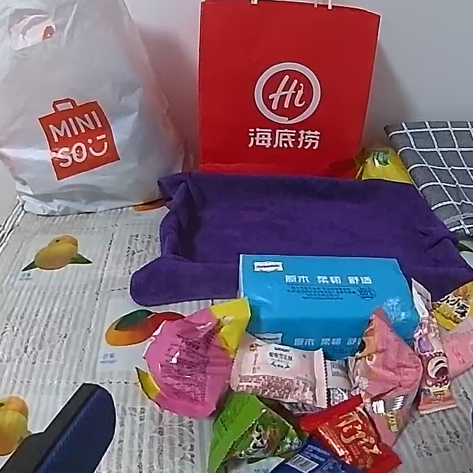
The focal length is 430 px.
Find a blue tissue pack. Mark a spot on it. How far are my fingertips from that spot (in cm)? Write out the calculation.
Where the fingertips would meet: at (291, 377), depth: about 13.1 cm
Blue tissue pack: at (327, 298), depth: about 36.1 cm
Forward = object depth - fingertip depth = 36.1 - 13.1 = 23.0 cm
Right of the fingertips: about 2.9 cm
Down from the fingertips: about -0.7 cm
Total distance = sqrt(forward^2 + right^2 + down^2) = sqrt(23.0^2 + 2.9^2 + (-0.7)^2) = 23.2 cm
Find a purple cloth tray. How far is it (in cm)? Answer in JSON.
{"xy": [295, 221], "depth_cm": 55.8}
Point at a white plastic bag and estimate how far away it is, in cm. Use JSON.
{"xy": [72, 110], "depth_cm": 44.0}
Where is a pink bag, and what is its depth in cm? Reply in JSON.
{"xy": [191, 365], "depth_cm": 30.5}
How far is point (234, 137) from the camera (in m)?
0.552
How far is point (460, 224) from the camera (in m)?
0.550
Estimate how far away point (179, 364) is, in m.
0.300
